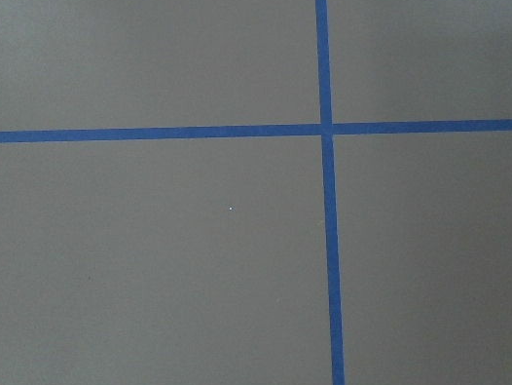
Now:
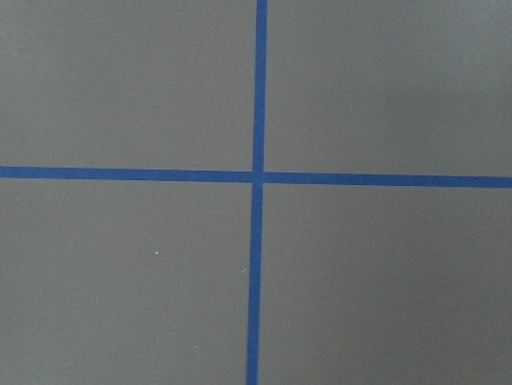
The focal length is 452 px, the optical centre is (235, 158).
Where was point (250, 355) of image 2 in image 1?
[330, 307]
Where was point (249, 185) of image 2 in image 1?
[318, 138]
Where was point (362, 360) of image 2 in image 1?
[444, 308]
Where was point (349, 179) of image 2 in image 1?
[421, 127]
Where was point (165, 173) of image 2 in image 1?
[234, 130]
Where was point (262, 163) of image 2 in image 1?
[330, 115]
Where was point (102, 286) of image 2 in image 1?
[177, 244]
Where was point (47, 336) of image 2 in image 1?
[125, 297]
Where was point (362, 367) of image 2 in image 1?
[444, 316]
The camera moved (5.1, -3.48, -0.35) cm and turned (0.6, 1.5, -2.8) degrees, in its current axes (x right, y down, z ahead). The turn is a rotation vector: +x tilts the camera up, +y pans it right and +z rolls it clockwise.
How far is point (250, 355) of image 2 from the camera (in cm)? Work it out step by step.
In image 1: (330, 307)
Lens distortion: small
Without the rotation = (330, 307) rotated by (-0.6, -1.5, 2.8) degrees = (311, 316)
Shift in x = 311 − 250 = 61 px
Pixels from centre = 311 − 235 = 76 px
Depth = (focal length × move right − pixels from centre × move ahead) / shift = (452 × 5.1 − 76 × (-0.35)) / 61 = (2305.2 − (-26.6)) / 61 = 2331.8 / 61 = 38.2 cm
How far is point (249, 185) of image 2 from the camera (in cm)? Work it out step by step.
In image 1: (318, 138)
Lens distortion: small
Without the rotation = (318, 138) rotated by (-0.6, -1.5, 2.8) degrees = (307, 147)
Shift in x = 307 − 249 = 58 px
Pixels from centre = 307 − 235 = 72 px
Depth = (focal length × move right − pixels from centre × move ahead) / shift = (452 × 5.1 − 72 × (-0.35)) / 58 = (2305.2 − (-25.2)) / 58 = 2330.4 / 58 = 40.2 cm
